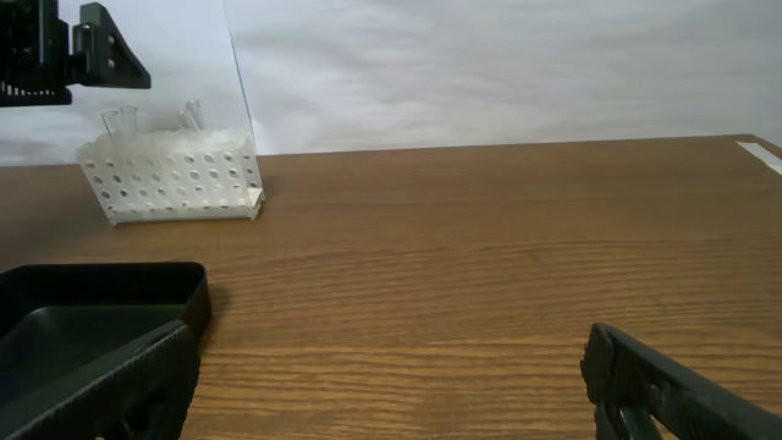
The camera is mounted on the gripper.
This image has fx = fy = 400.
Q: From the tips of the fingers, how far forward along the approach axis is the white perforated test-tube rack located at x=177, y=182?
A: Approx. 340 millimetres
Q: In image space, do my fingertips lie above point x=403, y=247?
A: No
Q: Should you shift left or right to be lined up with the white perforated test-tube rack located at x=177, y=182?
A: Left
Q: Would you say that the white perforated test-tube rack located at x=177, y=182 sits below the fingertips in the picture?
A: No
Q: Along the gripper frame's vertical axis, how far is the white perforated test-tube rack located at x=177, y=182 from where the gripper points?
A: 99 millimetres down
